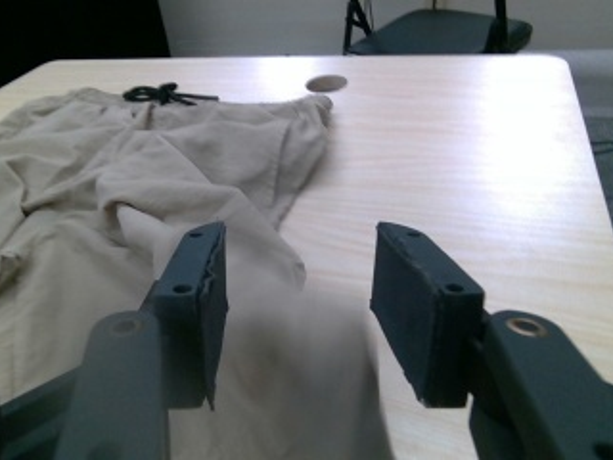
Input: For point (328, 39) and point (502, 188), how much farther from the camera is the first? Report lengths in cm. Return JSON.
Output: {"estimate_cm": 134.8}
Input: Guess how far point (401, 355) is from the lens. Report lengths in cm. Return JSON.
Output: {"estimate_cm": 9.3}
Input: Let me know the depth of point (276, 31). Report lengths in cm. Return JSON.
Output: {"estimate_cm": 171.7}
